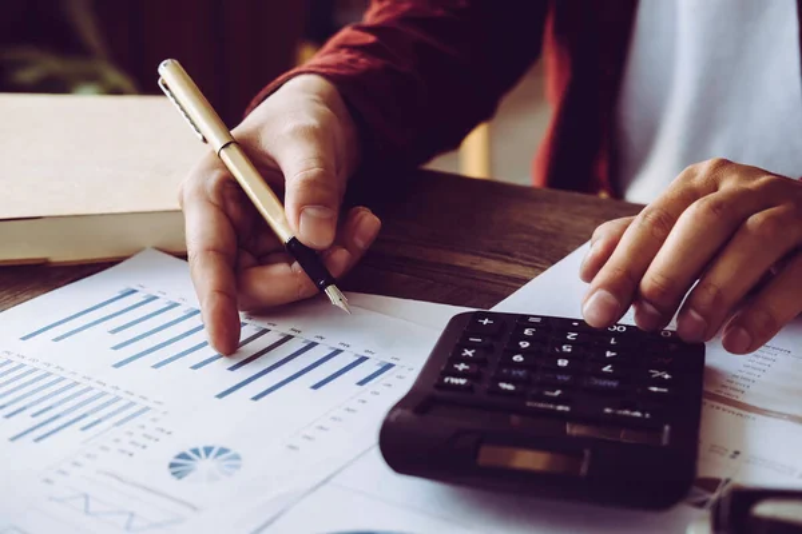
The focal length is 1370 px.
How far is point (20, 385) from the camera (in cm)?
53.9
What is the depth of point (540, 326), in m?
0.536
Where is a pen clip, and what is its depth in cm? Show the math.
Location: (181, 108)
Edges: (159, 78), (205, 142)
Apparent size = sqrt((205 - 159)^2 + (142 - 78)^2) = 79 px
Real size ≈ 3.7 cm
Depth = focal length * real size / apparent size = 1370 * 3.7 / 79 = 64.2 cm
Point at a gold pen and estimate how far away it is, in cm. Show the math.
Location: (242, 171)
Edges: (162, 62), (349, 313)
Apparent size = sqrt((349 - 162)^2 + (313 - 62)^2) = 313 px
Real size ≈ 14.2 cm
Depth = focal length * real size / apparent size = 1370 * 14.2 / 313 = 62.2 cm
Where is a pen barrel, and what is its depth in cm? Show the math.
Location: (257, 190)
Edges: (226, 144), (290, 238)
Apparent size = sqrt((290 - 226)^2 + (238 - 144)^2) = 114 px
Real size ≈ 5.0 cm
Depth = focal length * real size / apparent size = 1370 * 5.0 / 114 = 60.1 cm
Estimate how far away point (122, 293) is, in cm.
61.2
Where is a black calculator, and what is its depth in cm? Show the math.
Location: (554, 410)
Edges: (393, 407), (698, 415)
Apparent size = sqrt((698 - 393)^2 + (415 - 407)^2) = 305 px
Real size ≈ 10.7 cm
Depth = focal length * real size / apparent size = 1370 * 10.7 / 305 = 48.1 cm
